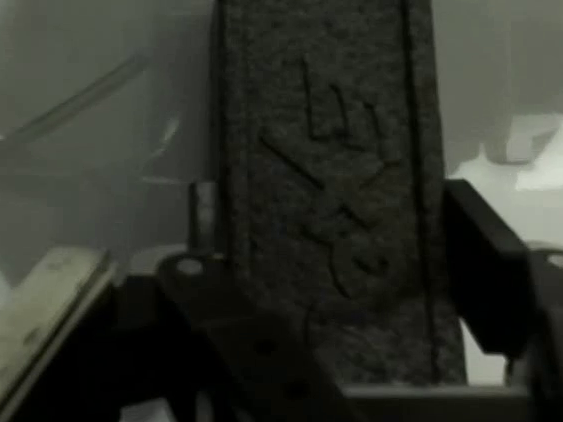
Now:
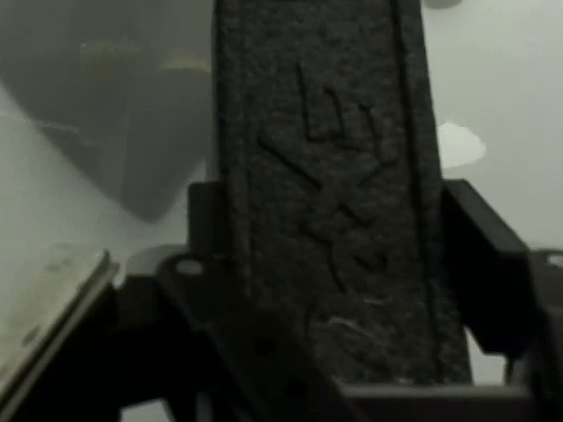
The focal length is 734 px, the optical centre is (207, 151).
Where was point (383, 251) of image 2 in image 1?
moved
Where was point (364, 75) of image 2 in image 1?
moved
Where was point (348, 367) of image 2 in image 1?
moved
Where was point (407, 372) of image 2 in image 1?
moved
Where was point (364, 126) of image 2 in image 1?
moved
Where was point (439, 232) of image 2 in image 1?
on the gripper
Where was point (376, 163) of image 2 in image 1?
moved
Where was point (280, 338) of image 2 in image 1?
on the gripper
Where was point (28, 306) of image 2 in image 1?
on the gripper
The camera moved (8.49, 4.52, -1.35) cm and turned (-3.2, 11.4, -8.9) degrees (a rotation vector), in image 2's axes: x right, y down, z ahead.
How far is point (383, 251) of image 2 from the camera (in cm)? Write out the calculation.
Same point in image 1: it moved, so can't triangulate
Depth by eye ≈ 14.5 cm
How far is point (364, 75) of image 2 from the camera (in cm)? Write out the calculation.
Same point in image 1: it moved, so can't triangulate
Depth by eye ≈ 15.7 cm
